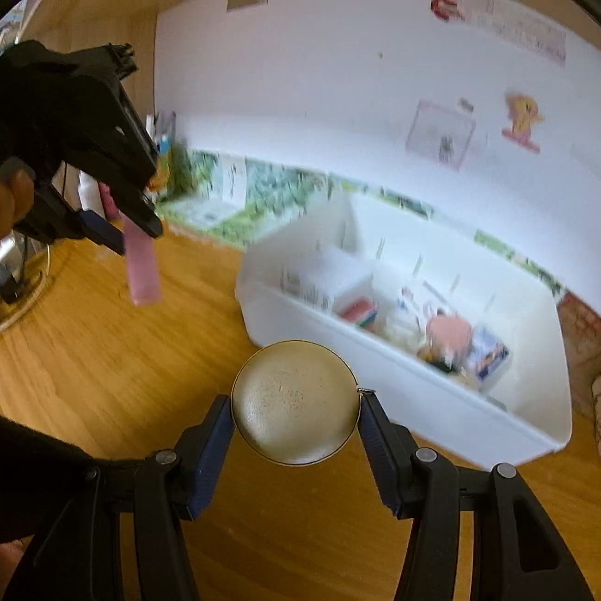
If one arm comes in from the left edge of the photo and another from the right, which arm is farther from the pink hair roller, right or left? right
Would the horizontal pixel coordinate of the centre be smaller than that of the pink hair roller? no
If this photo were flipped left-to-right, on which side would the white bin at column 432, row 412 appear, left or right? left
